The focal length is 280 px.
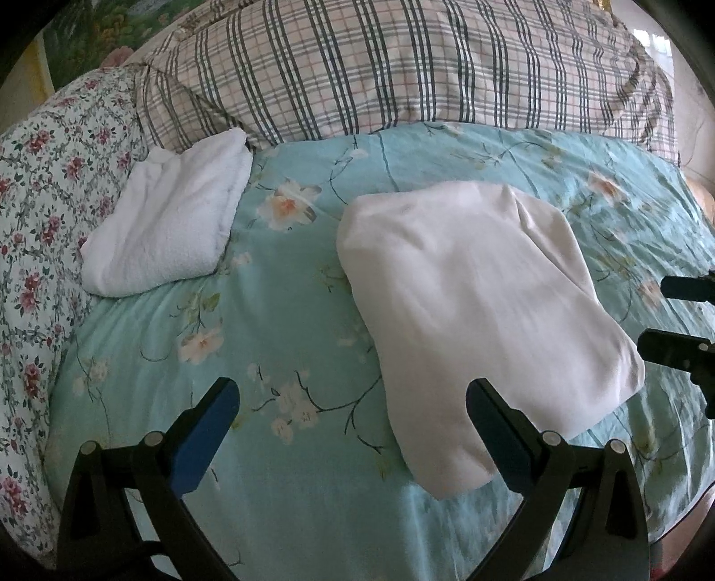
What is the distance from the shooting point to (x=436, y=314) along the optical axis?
196 mm

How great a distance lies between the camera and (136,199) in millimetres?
402

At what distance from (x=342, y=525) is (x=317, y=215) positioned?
1.213ft

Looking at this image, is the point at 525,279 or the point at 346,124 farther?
the point at 346,124

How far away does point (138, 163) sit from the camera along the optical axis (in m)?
0.418

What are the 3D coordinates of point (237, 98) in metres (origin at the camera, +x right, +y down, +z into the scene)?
(-0.217, -0.380, 0.387)

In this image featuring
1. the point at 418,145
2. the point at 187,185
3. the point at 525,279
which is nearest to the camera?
the point at 525,279

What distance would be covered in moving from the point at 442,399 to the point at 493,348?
52 mm

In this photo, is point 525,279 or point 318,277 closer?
point 525,279

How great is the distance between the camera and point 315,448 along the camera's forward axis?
0.204 m

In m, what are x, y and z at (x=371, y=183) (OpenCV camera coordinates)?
(0.029, -0.180, 0.400)

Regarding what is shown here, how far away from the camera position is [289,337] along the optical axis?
10.85 inches

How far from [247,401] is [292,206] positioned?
0.289 m

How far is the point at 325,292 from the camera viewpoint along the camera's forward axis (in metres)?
0.302

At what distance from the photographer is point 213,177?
39.1 cm

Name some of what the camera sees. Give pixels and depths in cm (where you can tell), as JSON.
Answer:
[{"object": "white garment", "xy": [483, 304], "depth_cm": 20.2}, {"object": "plaid quilt", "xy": [402, 67], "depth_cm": 35.3}, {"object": "turquoise flowered bed sheet", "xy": [277, 358], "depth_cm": 26.3}, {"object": "flowered pillow", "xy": [49, 188]}]

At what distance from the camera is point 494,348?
172 mm

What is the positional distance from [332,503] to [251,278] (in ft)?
0.879
